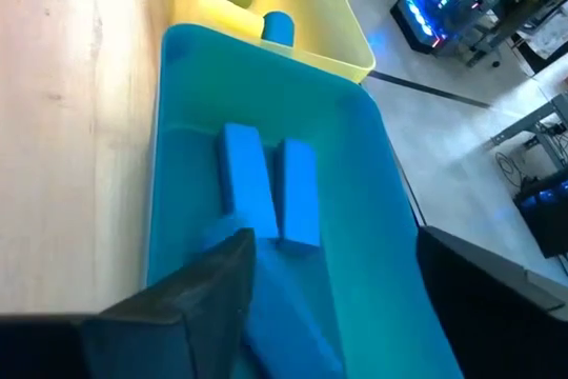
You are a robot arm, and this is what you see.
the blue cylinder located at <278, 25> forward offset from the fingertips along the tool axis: 7.7 inches
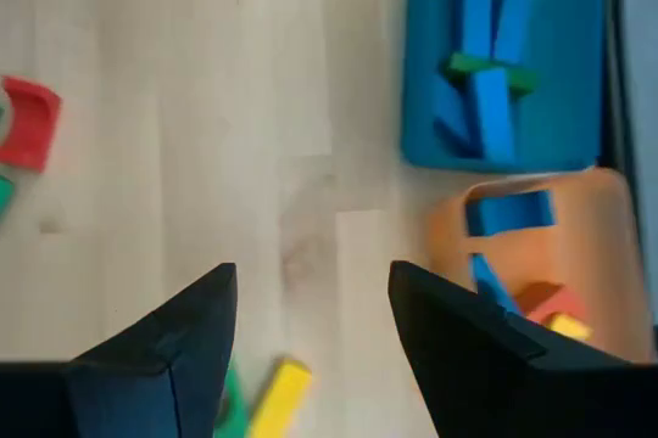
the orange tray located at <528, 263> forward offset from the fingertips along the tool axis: 8.2 inches
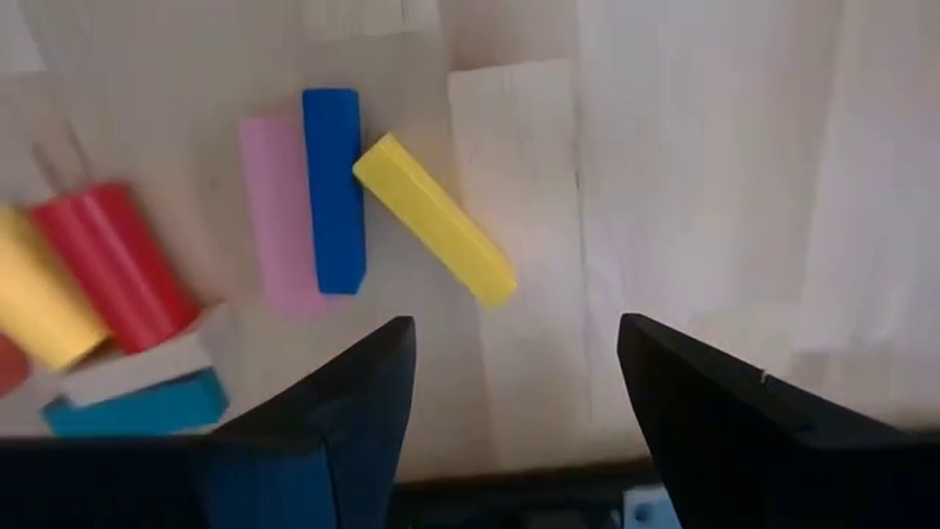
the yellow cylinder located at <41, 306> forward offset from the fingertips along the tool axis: 2.4 inches
